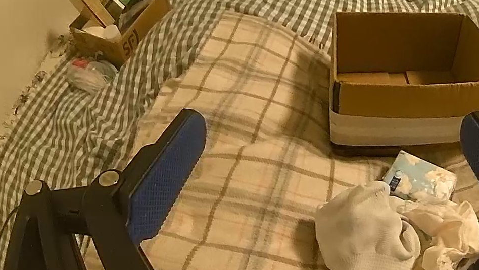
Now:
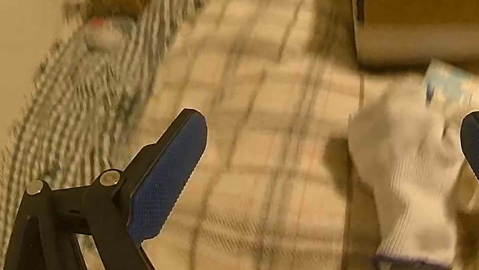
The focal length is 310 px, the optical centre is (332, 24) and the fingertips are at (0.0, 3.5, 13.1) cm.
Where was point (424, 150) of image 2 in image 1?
[382, 248]
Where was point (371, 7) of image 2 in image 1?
[346, 95]
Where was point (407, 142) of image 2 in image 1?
[367, 241]
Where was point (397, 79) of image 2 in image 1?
[366, 163]
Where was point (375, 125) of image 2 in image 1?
[339, 221]
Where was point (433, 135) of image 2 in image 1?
[391, 235]
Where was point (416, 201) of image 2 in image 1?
out of view
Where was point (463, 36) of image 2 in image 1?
[433, 125]
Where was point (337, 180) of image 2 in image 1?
[303, 262]
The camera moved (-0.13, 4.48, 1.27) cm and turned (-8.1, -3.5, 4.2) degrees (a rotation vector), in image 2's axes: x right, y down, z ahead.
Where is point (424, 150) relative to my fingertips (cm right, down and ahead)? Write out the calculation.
Match in image 1: (382, 248)
Lens distortion: too large to triangulate
Depth ~ 16.8 cm
Right of the camera ~ 5.5 cm
Down from the camera ~ 7.5 cm
From the fingertips = (right, down, depth) - fingertips = (5.5, 7.5, 16.8) - (0.0, 3.5, 13.1) = (5.5, 4.0, 3.7) cm
Would the fingertips close on that exact spot? no
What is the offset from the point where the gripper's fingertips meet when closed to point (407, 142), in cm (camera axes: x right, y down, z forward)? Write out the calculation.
Match in image 1: (367, 241)
Lens distortion: too large to triangulate
Depth ~ 17.2 cm
Right of the camera ~ 4.5 cm
Down from the camera ~ 7.0 cm
From the fingertips = (right, down, depth) - fingertips = (4.5, 7.0, 17.2) - (0.0, 3.5, 13.1) = (4.5, 3.5, 4.1) cm
Would the fingertips close on that exact spot? no
